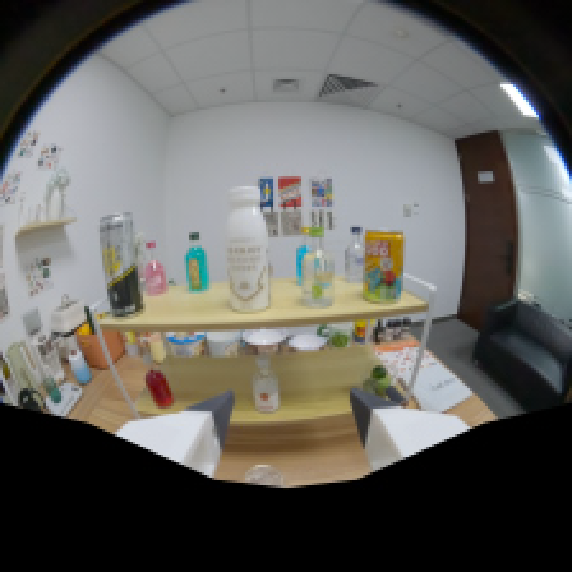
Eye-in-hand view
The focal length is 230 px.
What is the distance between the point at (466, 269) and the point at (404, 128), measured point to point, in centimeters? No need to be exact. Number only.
198
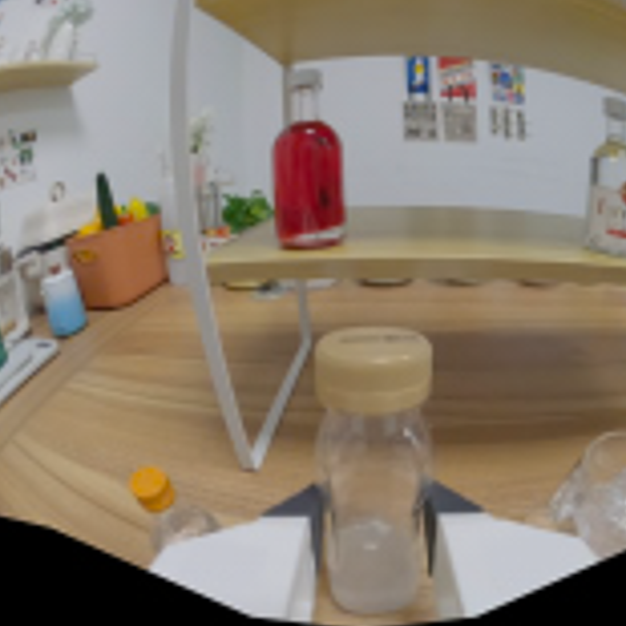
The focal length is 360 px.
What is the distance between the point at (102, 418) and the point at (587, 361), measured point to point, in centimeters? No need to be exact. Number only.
54
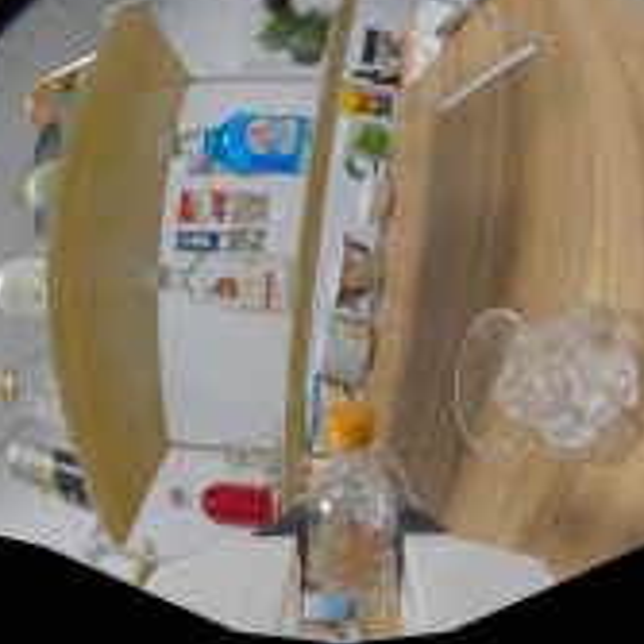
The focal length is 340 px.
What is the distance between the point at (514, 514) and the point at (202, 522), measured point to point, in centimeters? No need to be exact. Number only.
129
